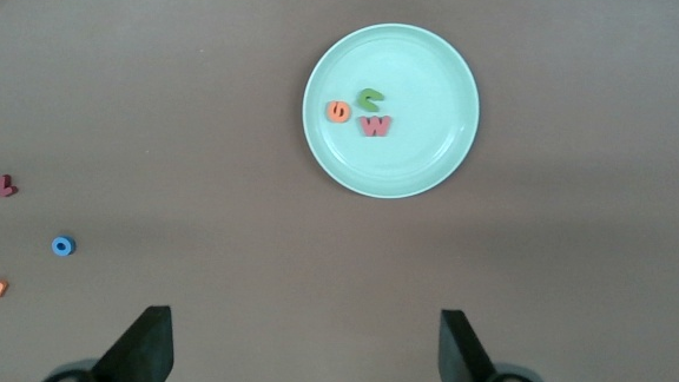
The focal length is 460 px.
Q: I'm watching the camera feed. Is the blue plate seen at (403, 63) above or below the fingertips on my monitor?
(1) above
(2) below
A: 1
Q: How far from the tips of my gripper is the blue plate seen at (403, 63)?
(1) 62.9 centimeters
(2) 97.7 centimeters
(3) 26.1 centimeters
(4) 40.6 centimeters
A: 4
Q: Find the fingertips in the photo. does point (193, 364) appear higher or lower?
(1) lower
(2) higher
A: 1
